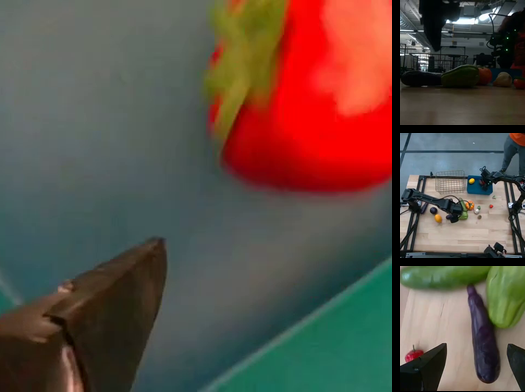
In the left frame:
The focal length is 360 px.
how much further does the gripper need to advance to be level with the blue bin at <64, 131>
(Unit: cm) Just the number.
Answer:
4
Is it an upward or downward move in the gripper's image to point at the blue bin at <64, 131>?
Answer:
up
Please report the left/right offset of the blue bin at <64, 131> from the gripper. (Unit: cm)
Answer:
left 8
